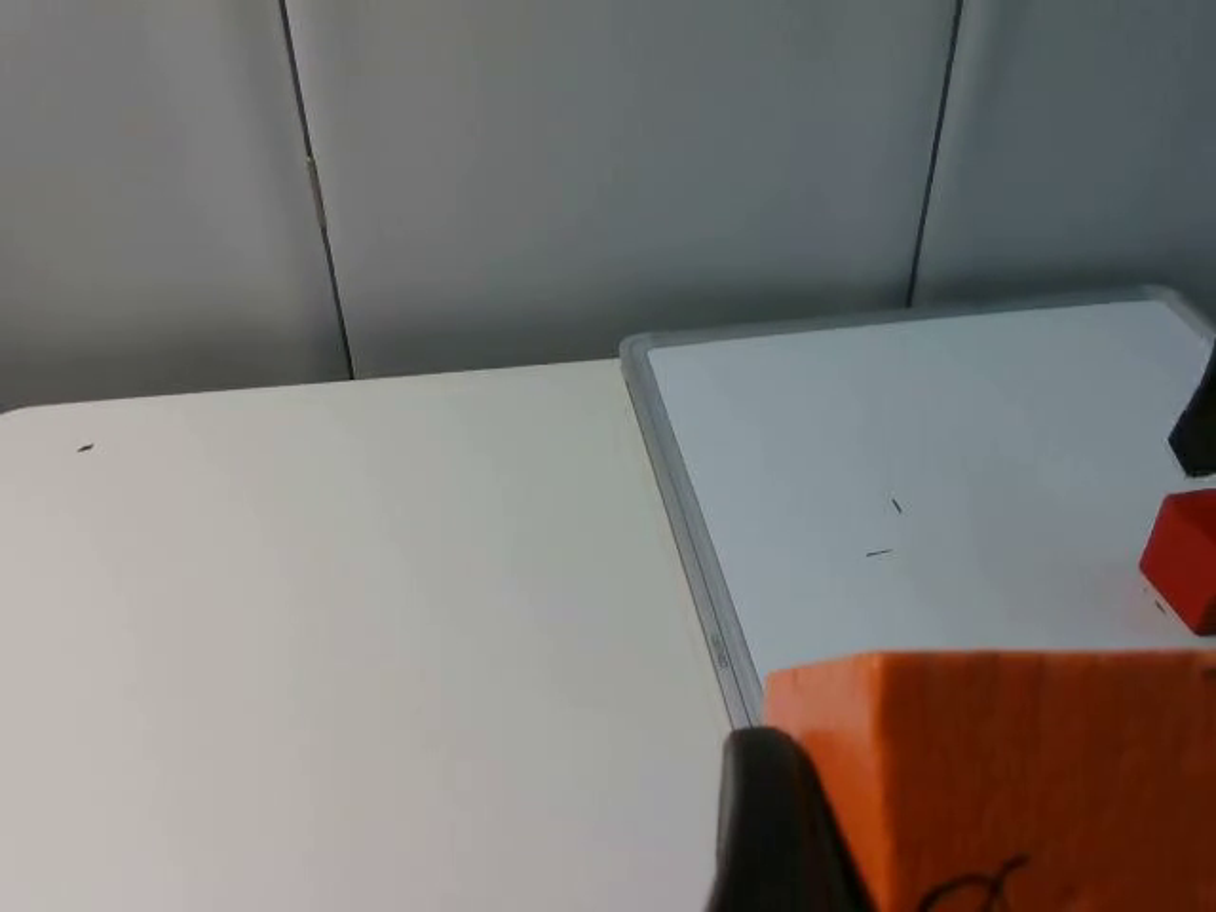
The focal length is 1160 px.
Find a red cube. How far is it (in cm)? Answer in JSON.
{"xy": [1180, 551], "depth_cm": 56.8}
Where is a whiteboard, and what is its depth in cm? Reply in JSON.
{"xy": [947, 483], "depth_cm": 66.5}
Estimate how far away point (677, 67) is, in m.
0.725
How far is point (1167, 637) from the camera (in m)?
0.566
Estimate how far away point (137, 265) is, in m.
0.777
